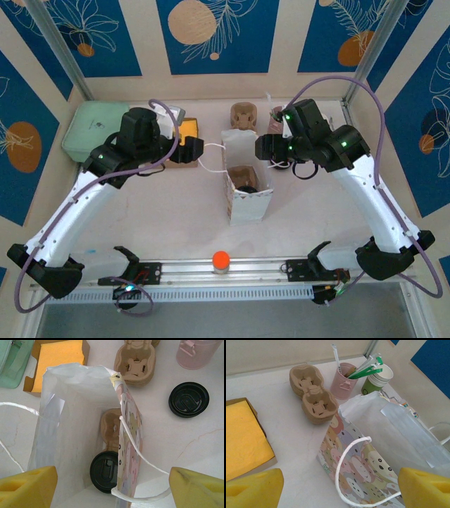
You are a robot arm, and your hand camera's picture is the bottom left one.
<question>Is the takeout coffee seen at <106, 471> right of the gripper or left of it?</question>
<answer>Left.</answer>
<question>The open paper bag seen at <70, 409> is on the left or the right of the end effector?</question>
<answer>Left.</answer>
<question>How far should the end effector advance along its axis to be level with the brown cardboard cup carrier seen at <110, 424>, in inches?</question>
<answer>11.7 in.</answer>
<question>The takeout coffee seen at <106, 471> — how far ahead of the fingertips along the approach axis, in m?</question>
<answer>0.149 m.</answer>
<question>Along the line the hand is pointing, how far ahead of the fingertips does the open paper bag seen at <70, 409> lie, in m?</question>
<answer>0.174 m.</answer>
